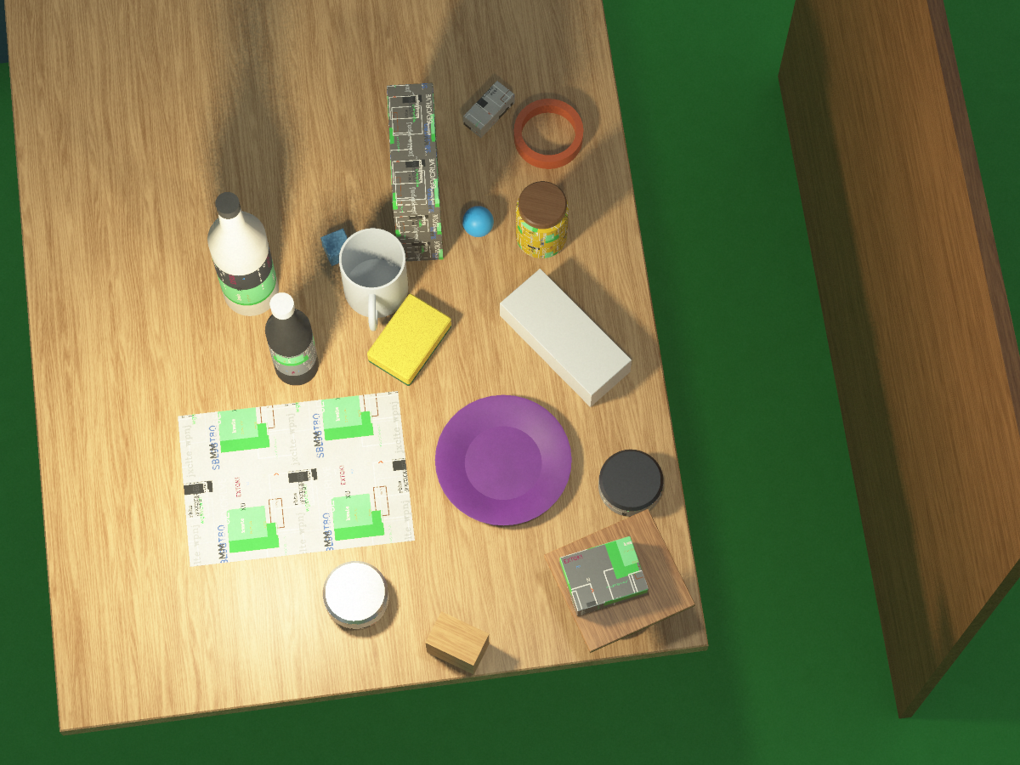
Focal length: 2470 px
Depth order question: does the can at pixel (630,482) come after the spot at pixel (665,325) going away from the camera?
Answer:
No
Estimate the distance between the camera and the box at pixel (603,575). Roughly is fine.
Answer:
About 3.1 metres
From this vantage point, how far off is the spot at pixel (631,451)? Roughly is fine.
Answer:
About 3.3 metres
Say the depth of the spot at pixel (373,395). Roughly is fine.
Answer:
About 3.3 metres
Work out how far the spot at pixel (330,227) is from the camera's viewpoint. Roughly is fine.
Answer:
About 3.4 metres
How far back from the lens is the spot at pixel (314,514)? Roughly is fine.
Answer:
About 3.3 metres
Range to the spot at pixel (338,468)? Roughly is fine.
Answer:
About 3.3 metres
